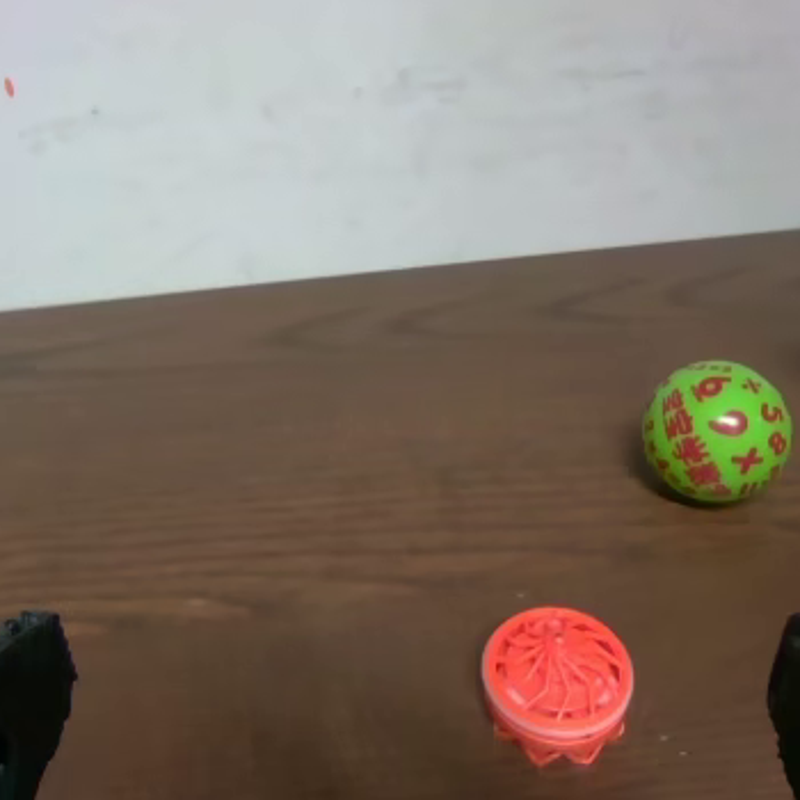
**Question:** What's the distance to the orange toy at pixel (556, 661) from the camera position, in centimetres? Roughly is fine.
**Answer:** About 26 cm

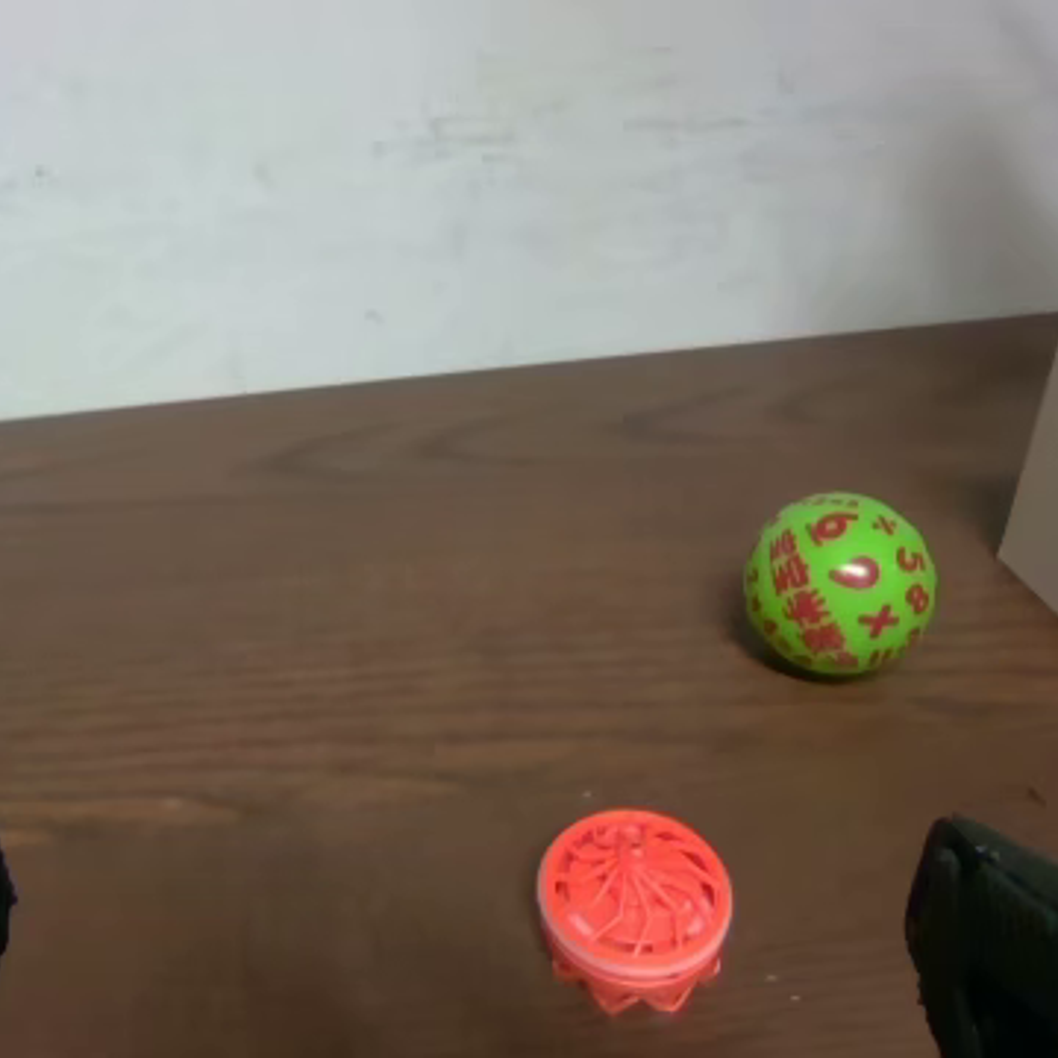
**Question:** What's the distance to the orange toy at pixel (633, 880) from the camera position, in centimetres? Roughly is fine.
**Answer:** About 26 cm

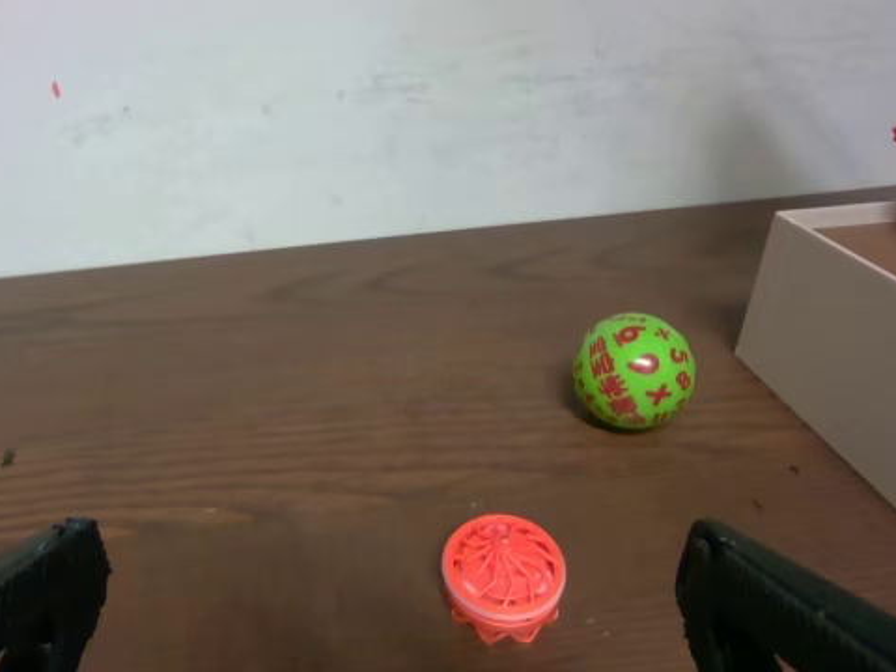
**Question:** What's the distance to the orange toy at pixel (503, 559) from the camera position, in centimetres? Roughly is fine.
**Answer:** About 26 cm

